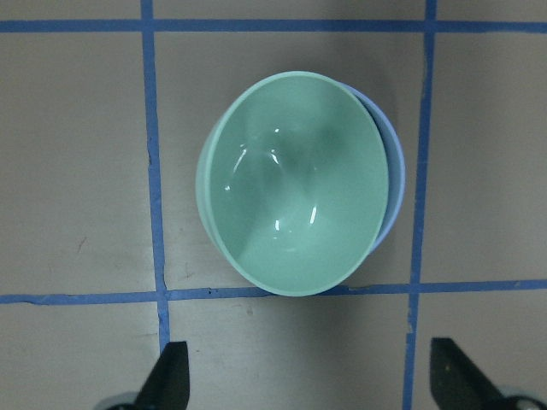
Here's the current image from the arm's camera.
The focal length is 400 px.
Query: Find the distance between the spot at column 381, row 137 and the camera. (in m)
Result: Approx. 0.300m
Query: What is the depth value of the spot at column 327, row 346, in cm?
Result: Approx. 39.0cm
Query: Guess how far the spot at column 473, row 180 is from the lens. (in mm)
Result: Approx. 369mm
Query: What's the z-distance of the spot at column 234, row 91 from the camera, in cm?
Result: Approx. 34.5cm
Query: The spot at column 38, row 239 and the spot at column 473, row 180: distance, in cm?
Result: Approx. 40.2cm
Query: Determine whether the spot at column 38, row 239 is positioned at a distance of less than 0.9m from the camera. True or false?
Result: True
